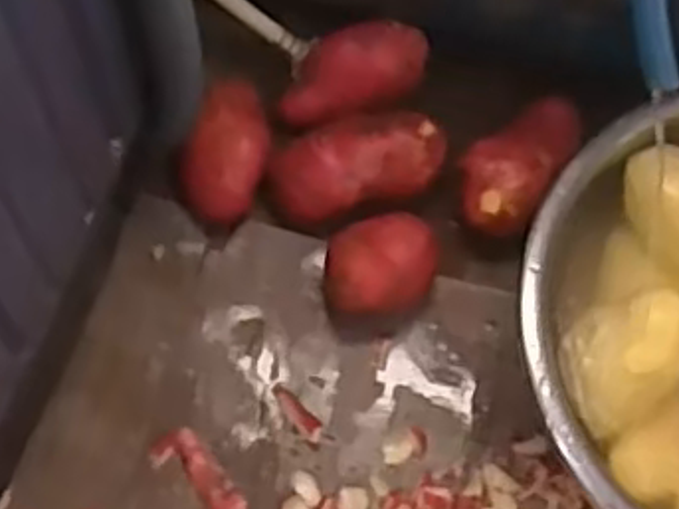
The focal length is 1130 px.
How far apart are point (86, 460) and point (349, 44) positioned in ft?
1.25

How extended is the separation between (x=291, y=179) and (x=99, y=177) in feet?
0.59

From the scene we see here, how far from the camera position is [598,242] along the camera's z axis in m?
0.82

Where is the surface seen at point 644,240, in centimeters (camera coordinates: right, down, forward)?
(22.2, -1.0, 82.0)

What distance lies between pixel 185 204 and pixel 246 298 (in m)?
0.09

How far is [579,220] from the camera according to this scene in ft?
2.63

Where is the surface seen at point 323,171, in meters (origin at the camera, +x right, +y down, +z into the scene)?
(-0.012, -0.063, 0.875)

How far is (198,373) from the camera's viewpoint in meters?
0.85

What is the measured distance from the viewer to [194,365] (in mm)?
850

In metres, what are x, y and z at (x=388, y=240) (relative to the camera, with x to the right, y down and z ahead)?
(0.037, -0.010, 0.850)

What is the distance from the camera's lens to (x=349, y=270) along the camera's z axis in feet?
2.71

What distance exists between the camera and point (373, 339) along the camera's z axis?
2.846 feet

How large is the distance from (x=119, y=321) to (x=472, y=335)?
26.9 cm

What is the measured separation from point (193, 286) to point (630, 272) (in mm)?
331

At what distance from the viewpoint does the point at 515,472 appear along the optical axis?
81.8 cm

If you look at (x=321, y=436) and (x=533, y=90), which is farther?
(x=533, y=90)

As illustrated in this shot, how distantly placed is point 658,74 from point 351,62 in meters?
0.36

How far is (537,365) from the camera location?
73.1 cm

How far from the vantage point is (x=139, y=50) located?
2.446 ft

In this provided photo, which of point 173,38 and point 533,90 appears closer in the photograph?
point 173,38

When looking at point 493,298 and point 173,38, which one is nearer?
point 173,38
